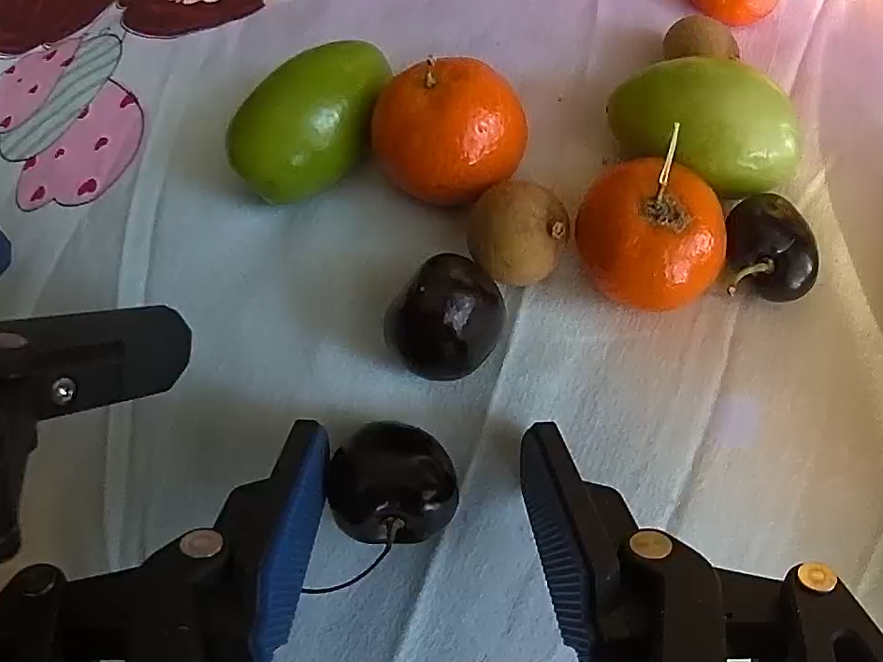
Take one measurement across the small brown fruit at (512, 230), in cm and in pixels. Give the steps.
True size ≈ 2.3 cm
Edge pixels: (469, 213), (561, 251)
Size in the image = √((561 - 469)² + (251 - 213)²) = 100 px
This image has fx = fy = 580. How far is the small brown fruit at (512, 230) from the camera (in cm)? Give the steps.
Depth = focal length × true size / size in the image = 580 × 2.3 / 100 = 13.3 cm
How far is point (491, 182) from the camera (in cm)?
14.2
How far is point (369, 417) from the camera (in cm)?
13.6
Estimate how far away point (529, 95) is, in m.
0.167
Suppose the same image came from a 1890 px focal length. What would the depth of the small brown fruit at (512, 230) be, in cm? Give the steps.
Depth = focal length × true size / size in the image = 1890 × 2.3 / 100 = 43.5 cm
